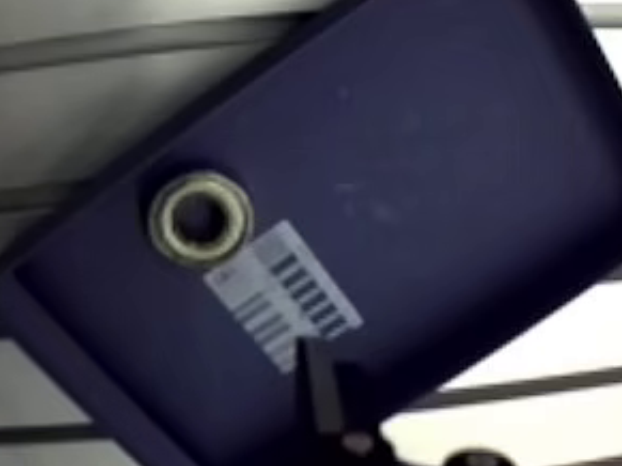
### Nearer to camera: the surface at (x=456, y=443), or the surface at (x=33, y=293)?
surface at (x=33, y=293)

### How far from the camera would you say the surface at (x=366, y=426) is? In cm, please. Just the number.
13.8

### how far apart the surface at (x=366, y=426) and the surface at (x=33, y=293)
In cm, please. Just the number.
17.6

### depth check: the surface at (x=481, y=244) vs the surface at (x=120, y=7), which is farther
surface at (x=481, y=244)

